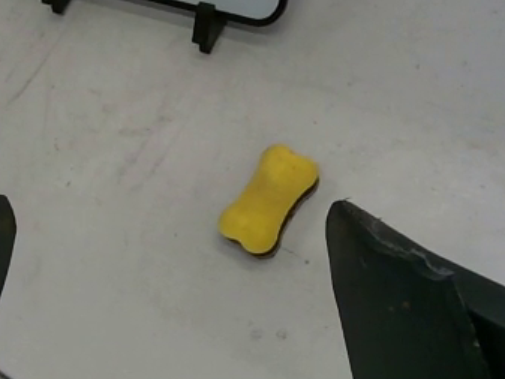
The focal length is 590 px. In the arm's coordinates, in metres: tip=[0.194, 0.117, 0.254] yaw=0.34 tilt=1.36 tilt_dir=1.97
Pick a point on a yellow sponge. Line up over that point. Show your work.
Yellow sponge: at (285, 179)
Going straight down, the gripper lands at: (283, 347)
Offset right in the picture ≈ 0.009 m
Offset up in the picture ≈ 0.102 m
Picture right, in the arm's axes = (cos(yaw), sin(yaw)) = (cos(0.34), sin(0.34)) = (0.943, 0.333)
Picture up, in the arm's axes = (-sin(yaw), cos(yaw)) = (-0.333, 0.943)
Move = offset right × picture right + offset up × picture up = 0.009 × (0.943, 0.333) + 0.102 × (-0.333, 0.943) = (-0.025, 0.099) m
Target = tip + move = (0.194, 0.117) + (-0.025, 0.099) = (0.169, 0.216) m
Distance to move = √((-0.025)² + 0.099²) = 0.102 m
Lined up before moving (within 0.02 m)? 0.102 ≥ 0.02, so no
